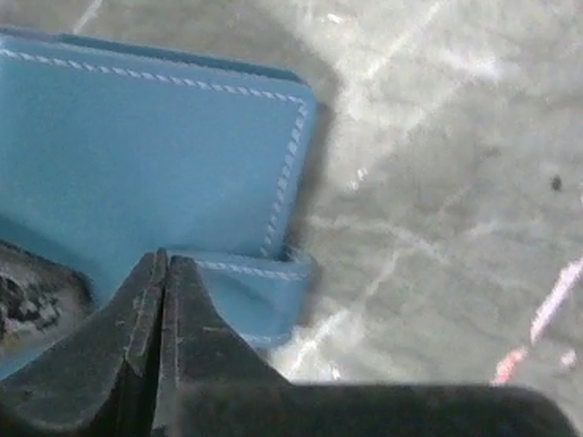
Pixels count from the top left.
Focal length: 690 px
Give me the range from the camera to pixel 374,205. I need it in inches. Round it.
About 6 inches.
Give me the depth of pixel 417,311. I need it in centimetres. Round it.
About 17 centimetres.
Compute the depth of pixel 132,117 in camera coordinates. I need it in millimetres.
About 138 millimetres.
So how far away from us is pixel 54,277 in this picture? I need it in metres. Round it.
About 0.14 metres.
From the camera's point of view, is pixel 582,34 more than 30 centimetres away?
No.
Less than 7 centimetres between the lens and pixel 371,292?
No.
